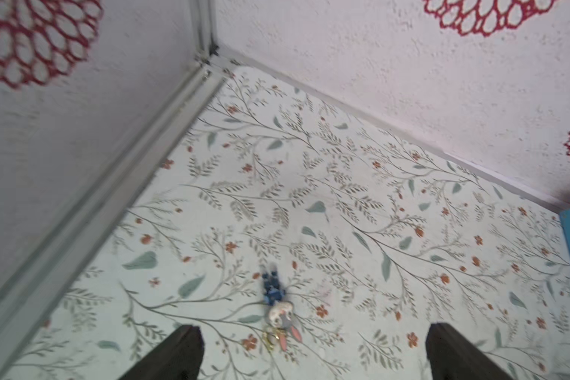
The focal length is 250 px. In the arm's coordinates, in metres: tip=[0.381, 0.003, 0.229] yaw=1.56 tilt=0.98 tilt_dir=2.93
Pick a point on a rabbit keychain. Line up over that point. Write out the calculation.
Rabbit keychain: at (280, 316)
Going straight down, the gripper lands at: (267, 337)
Error right in the picture: about 0.011 m
Error up in the picture: about 0.019 m
Picture right, in the arm's axes = (cos(yaw), sin(yaw)) = (cos(1.56), sin(1.56)) = (0.011, 1.000)
Picture up, in the arm's axes = (-sin(yaw), cos(yaw)) = (-1.000, 0.011)
Move = error right * picture right + error up * picture up = 0.011 * (0.011, 1.000) + 0.019 * (-1.000, 0.011) = (-0.019, 0.011) m
Goal = tip + move = (0.381, 0.003) + (-0.019, 0.011) = (0.362, 0.014) m
Distance to move = sqrt((-0.019)^2 + 0.011^2) = 0.022 m
Already lined up (within 0.02 m)? 0.022 >= 0.02, so no
